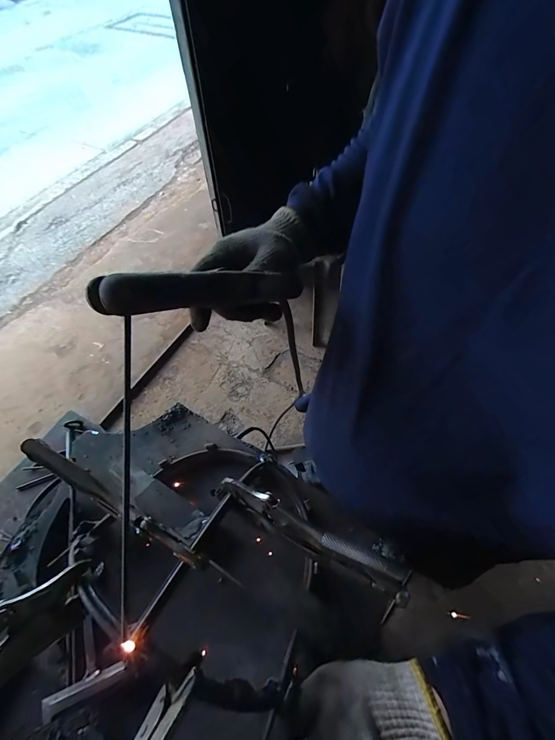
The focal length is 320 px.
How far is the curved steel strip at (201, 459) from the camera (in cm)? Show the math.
Edges: (158, 465), (257, 455)
True span ≈ 12.5 cm
Span in the image = √((257 - 158)² + (465 - 455)²) = 100 px
Depth = focal length · true span / span in the image = 320 · 12.5 / 100 = 40.0 cm
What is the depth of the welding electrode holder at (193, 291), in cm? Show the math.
Edges: (86, 297), (302, 285)
True span ≈ 16.4 cm
Span in the image = √((302 - 86)² + (297 - 285)²) = 216 px
Depth = focal length · true span / span in the image = 320 · 16.4 / 216 = 24.3 cm
